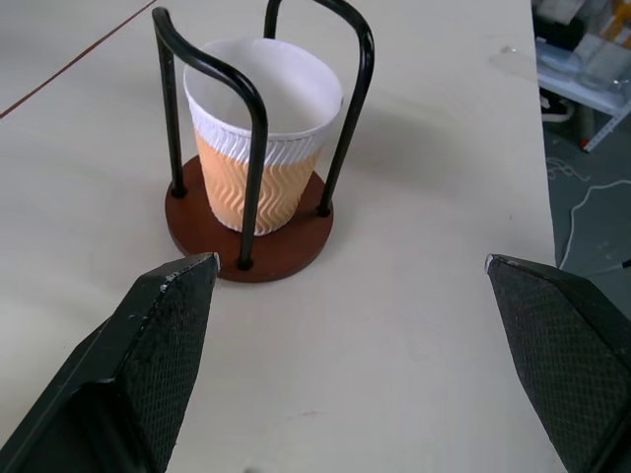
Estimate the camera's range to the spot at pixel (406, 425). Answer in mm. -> 191
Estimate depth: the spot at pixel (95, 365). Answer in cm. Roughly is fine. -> 6
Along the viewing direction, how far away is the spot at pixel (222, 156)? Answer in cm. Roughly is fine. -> 17
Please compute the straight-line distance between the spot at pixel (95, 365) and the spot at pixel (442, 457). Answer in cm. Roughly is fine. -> 18
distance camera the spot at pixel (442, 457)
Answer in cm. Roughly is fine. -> 19
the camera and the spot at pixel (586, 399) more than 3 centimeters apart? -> yes
